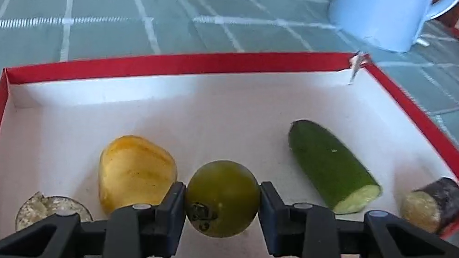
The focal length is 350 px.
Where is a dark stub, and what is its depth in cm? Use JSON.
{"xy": [432, 204], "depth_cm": 17.8}
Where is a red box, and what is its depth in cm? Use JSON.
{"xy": [179, 61], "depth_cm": 25.6}
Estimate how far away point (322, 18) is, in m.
0.50
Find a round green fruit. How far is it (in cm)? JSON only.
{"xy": [222, 197], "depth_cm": 12.8}
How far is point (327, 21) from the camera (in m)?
0.50
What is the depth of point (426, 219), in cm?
17.8
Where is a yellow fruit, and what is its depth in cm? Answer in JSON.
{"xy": [136, 172], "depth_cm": 16.8}
